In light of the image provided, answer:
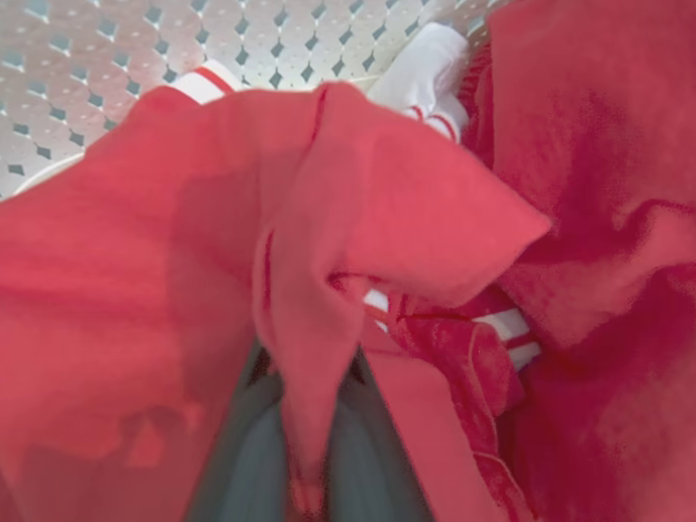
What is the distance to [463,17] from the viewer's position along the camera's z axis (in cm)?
16.7

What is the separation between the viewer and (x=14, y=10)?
101 mm

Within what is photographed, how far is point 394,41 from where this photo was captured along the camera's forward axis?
172 mm

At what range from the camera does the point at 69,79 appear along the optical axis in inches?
5.08

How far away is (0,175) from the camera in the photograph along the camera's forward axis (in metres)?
0.149

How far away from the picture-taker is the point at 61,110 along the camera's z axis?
0.455 feet

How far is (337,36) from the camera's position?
0.159 metres

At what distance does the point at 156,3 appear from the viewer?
0.117 meters
